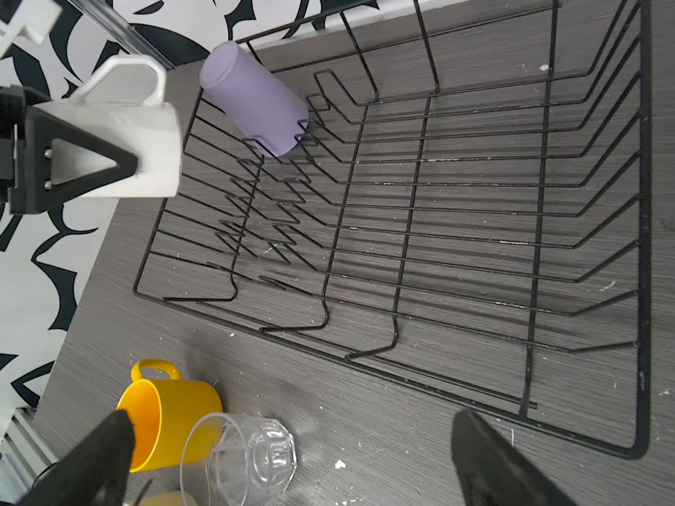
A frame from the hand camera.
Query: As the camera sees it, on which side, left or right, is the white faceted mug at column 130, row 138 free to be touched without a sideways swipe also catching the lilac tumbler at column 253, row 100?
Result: left
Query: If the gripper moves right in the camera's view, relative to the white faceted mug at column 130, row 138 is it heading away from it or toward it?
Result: away from it
